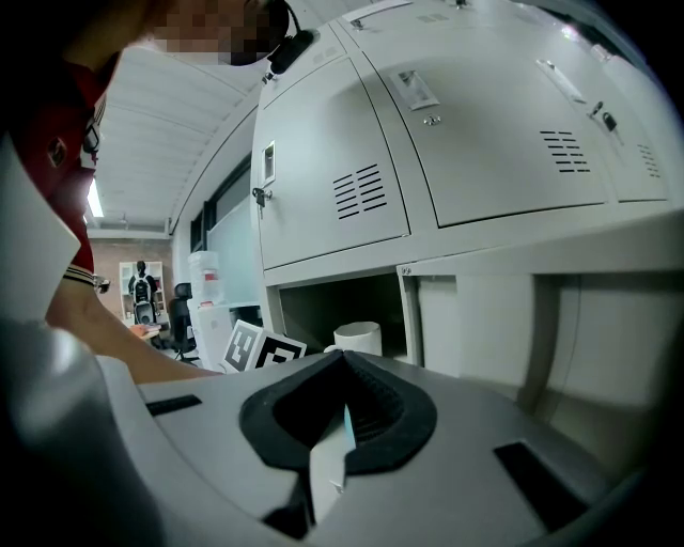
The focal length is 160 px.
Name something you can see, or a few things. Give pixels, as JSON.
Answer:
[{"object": "mug", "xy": [357, 338]}, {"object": "dark open locker", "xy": [337, 310]}]

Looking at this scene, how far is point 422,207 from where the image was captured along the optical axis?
163mm

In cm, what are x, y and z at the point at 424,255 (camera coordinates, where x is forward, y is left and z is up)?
(16.4, -8.8, 1.6)

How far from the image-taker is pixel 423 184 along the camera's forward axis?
0.160 meters

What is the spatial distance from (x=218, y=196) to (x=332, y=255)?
121.35 inches

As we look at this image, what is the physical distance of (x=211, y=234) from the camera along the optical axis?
2.189 m

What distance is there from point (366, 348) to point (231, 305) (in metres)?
2.282

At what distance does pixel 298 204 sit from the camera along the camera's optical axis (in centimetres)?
24.4

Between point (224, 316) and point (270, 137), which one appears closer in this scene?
point (270, 137)

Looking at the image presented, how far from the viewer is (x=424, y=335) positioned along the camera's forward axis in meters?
0.163

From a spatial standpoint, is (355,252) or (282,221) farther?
(282,221)

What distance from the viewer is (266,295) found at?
0.953ft

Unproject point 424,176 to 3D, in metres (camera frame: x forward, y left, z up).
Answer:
(0.159, -0.093, 0.108)

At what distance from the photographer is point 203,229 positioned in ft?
7.182

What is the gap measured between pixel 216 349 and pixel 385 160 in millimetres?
1606

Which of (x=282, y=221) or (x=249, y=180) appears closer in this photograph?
(x=282, y=221)

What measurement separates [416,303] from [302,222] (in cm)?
19.6

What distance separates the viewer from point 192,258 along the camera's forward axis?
110.1cm
